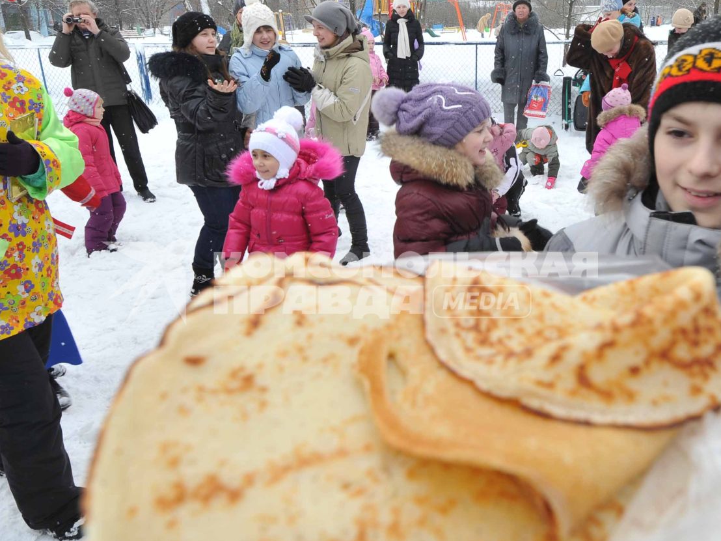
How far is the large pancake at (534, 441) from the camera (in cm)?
53.7
